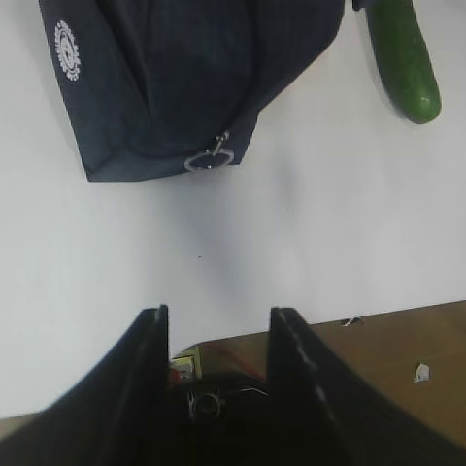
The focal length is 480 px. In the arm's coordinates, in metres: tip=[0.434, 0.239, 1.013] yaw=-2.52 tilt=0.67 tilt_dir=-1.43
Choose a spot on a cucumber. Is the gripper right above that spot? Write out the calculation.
Cucumber: pixel (401, 52)
Going straight down, the gripper lands at: (99, 328)
Gap right in the image ≈ 0.248 m
Gap up in the image ≈ 0.244 m
Image right, in the arm's axes = (cos(yaw), sin(yaw)) = (cos(-2.52), sin(-2.52)) = (-0.813, -0.582)
Image up, in the arm's axes = (-sin(yaw), cos(yaw)) = (0.582, -0.813)
Move = gap right × image right + gap up × image up = 0.248 × (-0.813, -0.582) + 0.244 × (0.582, -0.813) = (-0.060, -0.343) m
New position = tip + move = (0.434, 0.239) + (-0.060, -0.343) = (0.374, -0.104) m
Distance to move = √((-0.060)² + (-0.343)²) = 0.348 m
Lined up (within 0.02 m)? 0.348 ≥ 0.02, so no
